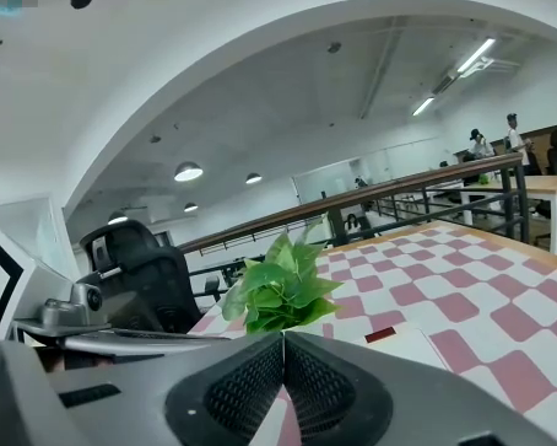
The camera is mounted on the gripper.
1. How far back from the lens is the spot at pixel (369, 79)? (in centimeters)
Maybe 354.0 cm.
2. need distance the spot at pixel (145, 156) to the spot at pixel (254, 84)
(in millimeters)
It comes to 3116 mm.
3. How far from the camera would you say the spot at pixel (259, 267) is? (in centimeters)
Close to 25.4 cm.
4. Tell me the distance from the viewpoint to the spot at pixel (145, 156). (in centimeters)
It's 400.2 cm away.
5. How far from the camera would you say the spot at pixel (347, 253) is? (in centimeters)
Roughly 72.6 cm.
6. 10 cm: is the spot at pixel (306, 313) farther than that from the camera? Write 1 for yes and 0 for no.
1
